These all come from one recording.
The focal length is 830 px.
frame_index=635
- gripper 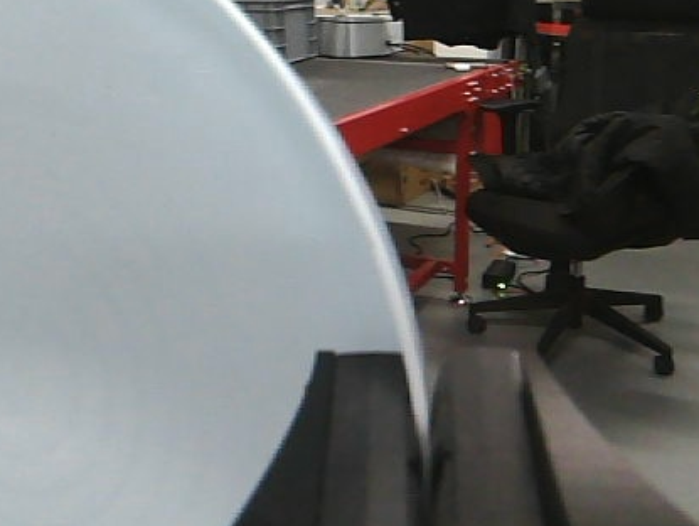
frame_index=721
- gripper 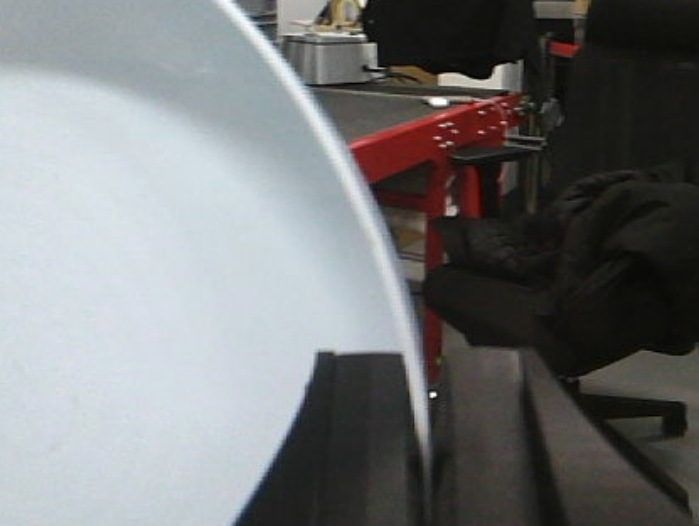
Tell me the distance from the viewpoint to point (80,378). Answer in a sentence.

Point (80,378) appears at a camera distance of 0.169m.

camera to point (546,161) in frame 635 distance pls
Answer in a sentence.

Along the camera's viewing axis, point (546,161) in frame 635 is 2.374m out.

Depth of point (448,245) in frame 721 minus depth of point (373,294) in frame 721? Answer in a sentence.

Subtracting the depth of point (373,294) in frame 721 from that of point (448,245) in frame 721 gives 1.740m.

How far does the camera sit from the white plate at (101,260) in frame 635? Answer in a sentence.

The white plate at (101,260) in frame 635 sits 0.157m from the camera.

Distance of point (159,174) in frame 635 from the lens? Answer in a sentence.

The z-distance from the camera to point (159,174) in frame 635 is 0.144m.

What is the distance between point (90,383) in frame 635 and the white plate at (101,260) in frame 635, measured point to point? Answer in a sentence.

Between point (90,383) in frame 635 and the white plate at (101,260) in frame 635, the distance is 0.024m.

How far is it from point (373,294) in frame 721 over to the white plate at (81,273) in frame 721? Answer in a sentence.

The Euclidean distance from point (373,294) in frame 721 to the white plate at (81,273) in frame 721 measures 0.062m.

